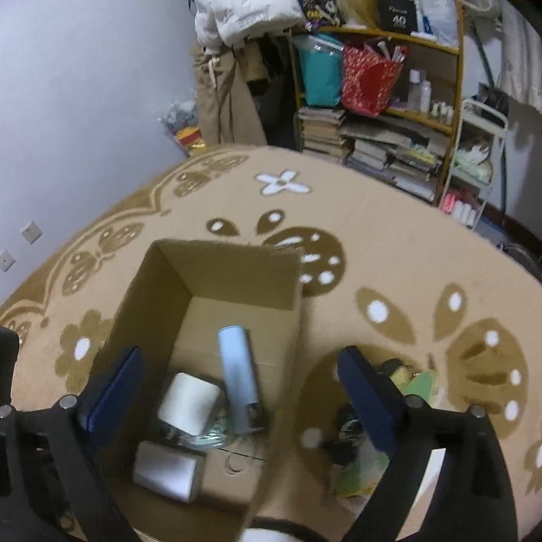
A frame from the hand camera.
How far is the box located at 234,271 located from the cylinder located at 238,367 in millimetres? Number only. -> 92
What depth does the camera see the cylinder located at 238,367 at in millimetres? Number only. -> 235
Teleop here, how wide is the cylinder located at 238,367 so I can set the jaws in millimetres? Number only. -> 32
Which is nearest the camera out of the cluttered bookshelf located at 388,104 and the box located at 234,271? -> box
